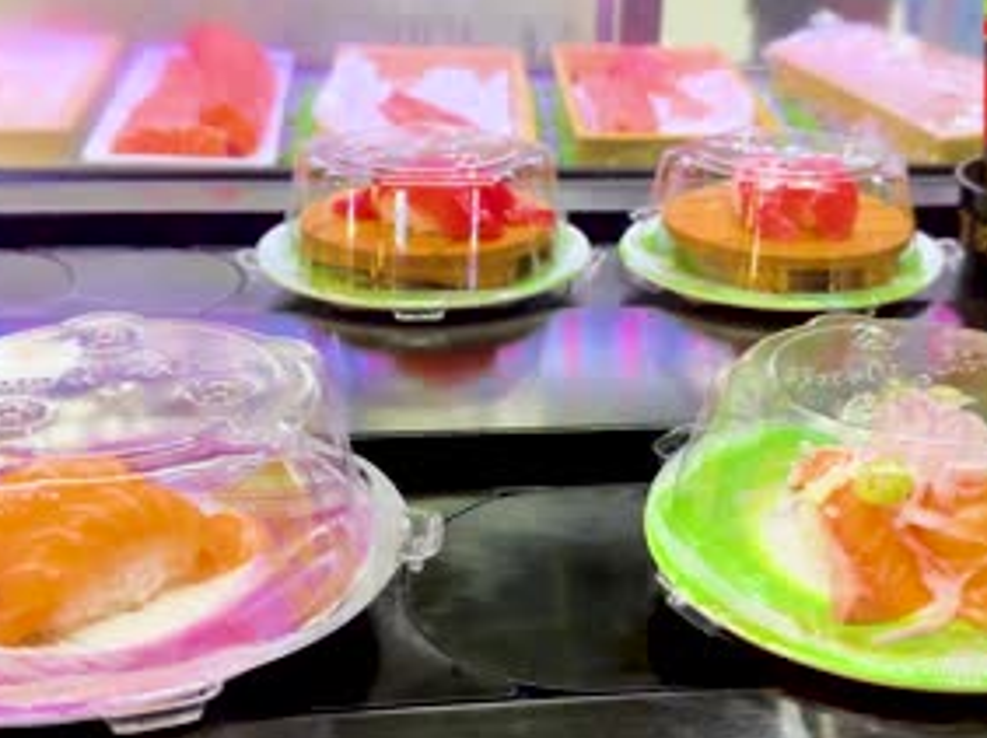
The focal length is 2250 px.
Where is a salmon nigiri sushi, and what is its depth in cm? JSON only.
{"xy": [64, 550], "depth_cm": 64.4}
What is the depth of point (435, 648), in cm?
68.8
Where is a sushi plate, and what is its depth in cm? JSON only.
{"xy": [792, 610], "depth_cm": 67.7}
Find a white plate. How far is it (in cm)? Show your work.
Pixel: (421, 302)
Endpoints: (264, 274), (586, 271)
Size in the image = sqrt((586 - 264)^2 + (274 - 271)^2) = 322 px
True size: about 13.3 cm
Depth = focal length * true size / size in the image = 2250 * 13.3 / 322 = 92.9 cm
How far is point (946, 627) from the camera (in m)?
0.671
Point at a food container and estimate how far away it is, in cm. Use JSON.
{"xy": [918, 515], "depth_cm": 68.4}
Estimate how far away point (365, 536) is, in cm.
70.2
